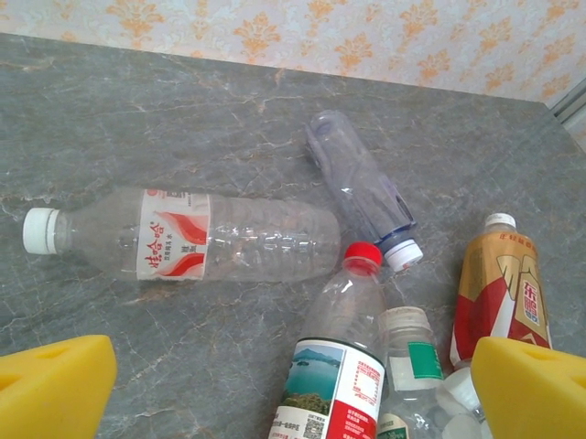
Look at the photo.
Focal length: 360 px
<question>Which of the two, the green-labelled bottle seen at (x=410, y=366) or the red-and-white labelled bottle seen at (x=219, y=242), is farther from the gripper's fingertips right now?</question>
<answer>green-labelled bottle</answer>
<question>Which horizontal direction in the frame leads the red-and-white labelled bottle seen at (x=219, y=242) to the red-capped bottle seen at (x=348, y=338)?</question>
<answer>right</answer>
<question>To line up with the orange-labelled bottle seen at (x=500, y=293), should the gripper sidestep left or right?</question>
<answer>right</answer>
